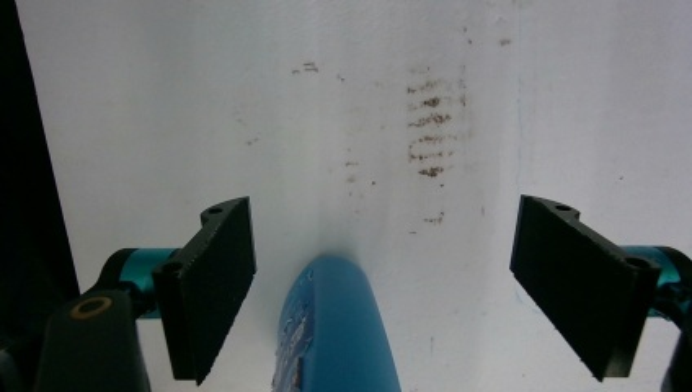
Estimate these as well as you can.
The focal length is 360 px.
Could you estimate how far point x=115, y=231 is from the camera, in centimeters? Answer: 22.8
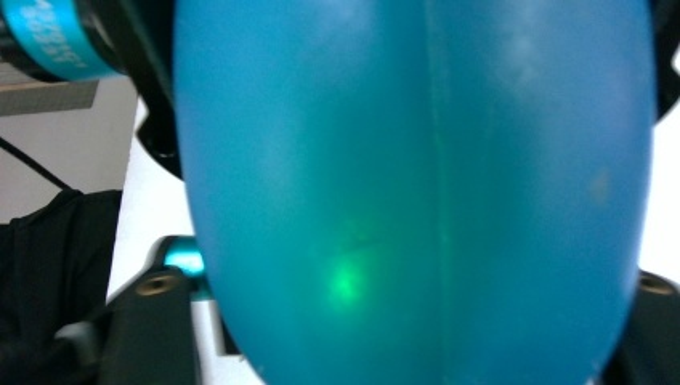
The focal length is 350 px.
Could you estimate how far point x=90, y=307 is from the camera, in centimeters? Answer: 34.9
